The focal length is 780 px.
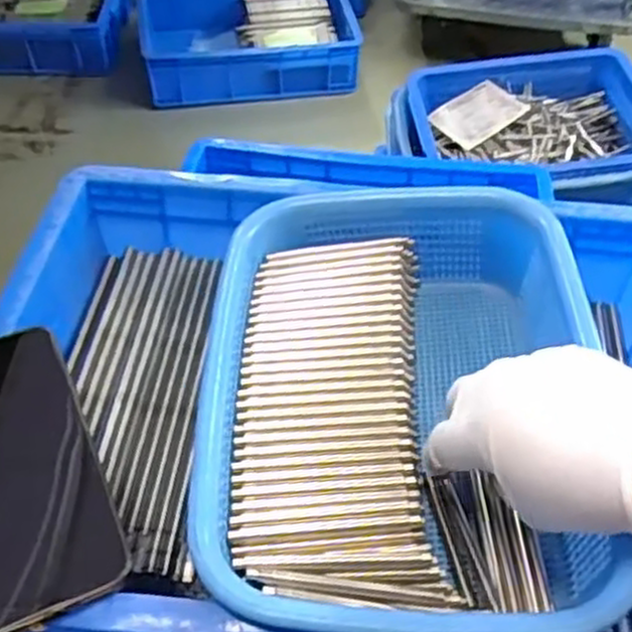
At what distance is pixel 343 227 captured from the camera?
1.701 feet

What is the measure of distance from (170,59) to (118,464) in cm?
109.7

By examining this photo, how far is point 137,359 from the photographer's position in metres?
0.503

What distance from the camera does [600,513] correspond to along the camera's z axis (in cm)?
31.3

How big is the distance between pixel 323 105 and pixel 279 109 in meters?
0.092

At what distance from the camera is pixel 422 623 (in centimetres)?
33.1

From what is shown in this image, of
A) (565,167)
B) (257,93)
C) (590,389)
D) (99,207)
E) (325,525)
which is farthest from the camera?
(257,93)

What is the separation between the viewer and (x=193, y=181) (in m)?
0.529

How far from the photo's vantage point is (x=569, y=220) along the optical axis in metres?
0.512

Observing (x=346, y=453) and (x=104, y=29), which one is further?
(x=104, y=29)

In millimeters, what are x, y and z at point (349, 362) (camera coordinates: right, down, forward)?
(20, 28, 457)

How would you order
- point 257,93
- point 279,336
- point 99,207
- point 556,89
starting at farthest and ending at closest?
point 257,93, point 556,89, point 99,207, point 279,336

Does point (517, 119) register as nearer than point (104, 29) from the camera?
Yes

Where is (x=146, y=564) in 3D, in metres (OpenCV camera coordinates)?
(-0.091, 0.133, 0.419)

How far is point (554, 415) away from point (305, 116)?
138.1cm

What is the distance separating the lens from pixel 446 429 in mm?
383

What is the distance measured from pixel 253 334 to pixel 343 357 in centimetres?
5.6

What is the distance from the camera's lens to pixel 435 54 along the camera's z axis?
63.58 inches

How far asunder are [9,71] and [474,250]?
4.173ft

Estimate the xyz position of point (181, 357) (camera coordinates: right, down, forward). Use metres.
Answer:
(-0.088, 0.027, 0.511)

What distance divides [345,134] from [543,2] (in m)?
0.460

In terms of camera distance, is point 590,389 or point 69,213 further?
point 69,213

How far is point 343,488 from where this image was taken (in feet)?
1.301
